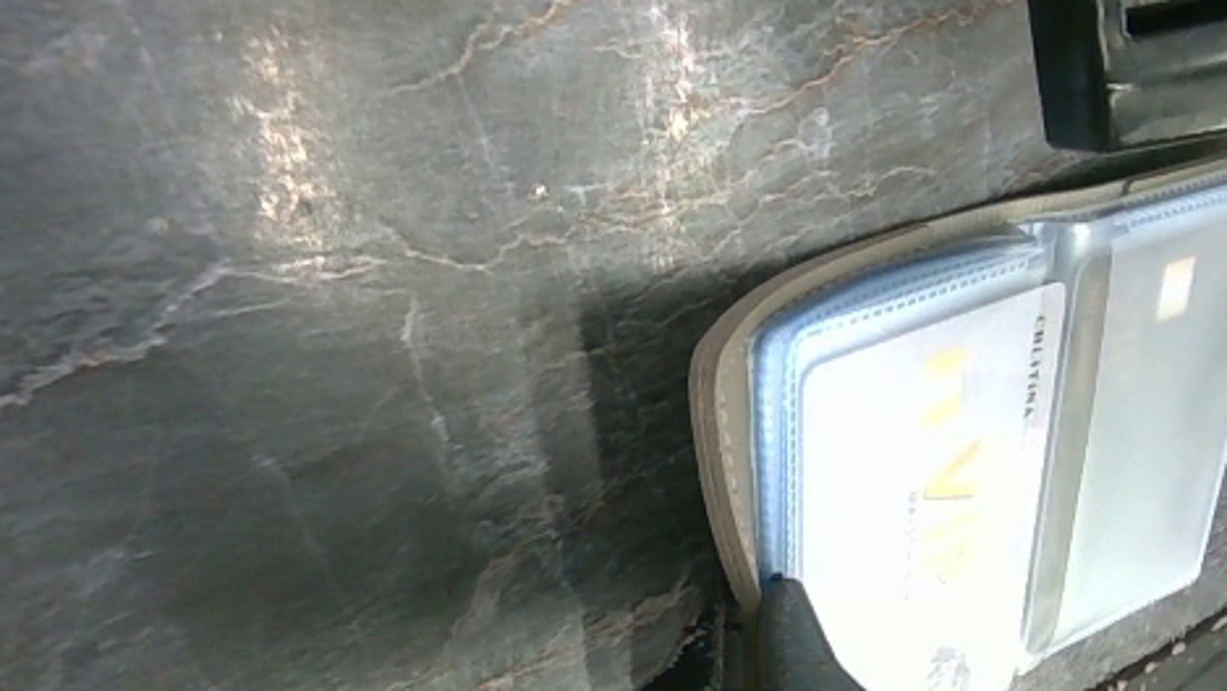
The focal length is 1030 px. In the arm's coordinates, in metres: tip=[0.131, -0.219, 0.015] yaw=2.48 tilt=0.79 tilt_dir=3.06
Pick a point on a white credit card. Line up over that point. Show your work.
White credit card: pixel (922, 427)
Spot straight below the gripper: (711, 584)
Gap right in the picture ≈ 0.031 m
Gap up in the picture ≈ 0.022 m
Picture right, in the arm's axes = (cos(yaw), sin(yaw)) = (cos(2.48), sin(2.48)) = (-0.789, 0.614)
Picture up, in the arm's axes = (-sin(yaw), cos(yaw)) = (-0.614, -0.789)
Move = gap right × picture right + gap up × picture up = 0.031 × (-0.789, 0.614) + 0.022 × (-0.614, -0.789) = (-0.038, 0.002) m
Target = tip + move = (0.131, -0.219) + (-0.038, 0.002) = (0.093, -0.217) m
Length of the move = √((-0.038)² + 0.002²) = 0.038 m
Lined up before moving (within 0.02 m)? 0.038 ≥ 0.02, so no
